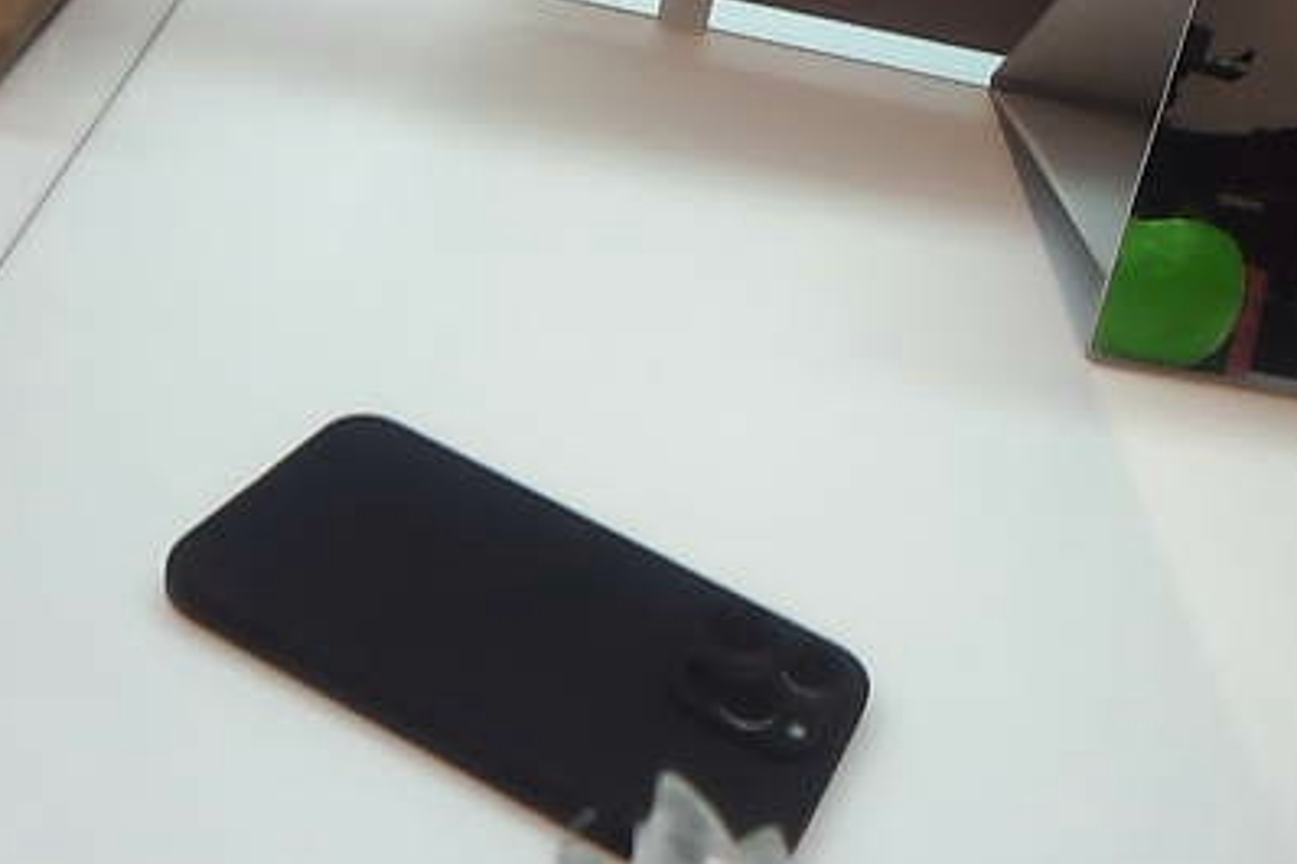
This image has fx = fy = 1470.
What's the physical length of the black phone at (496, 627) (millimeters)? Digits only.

161

